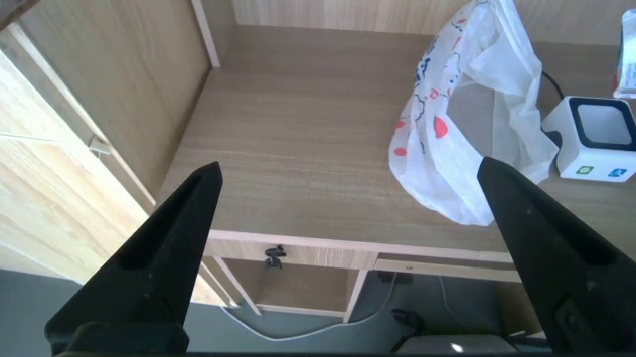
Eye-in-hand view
Of the shopping bag located at x=464, y=118 and pixel x=383, y=228, which sits deeper in the scene?
shopping bag located at x=464, y=118
Relative to the camera, is the scanner located at x=598, y=139 farther off than pixel x=339, y=34? Yes or no?
no
whats closer to the camera pixel x=323, y=341 or pixel x=422, y=83
pixel x=422, y=83
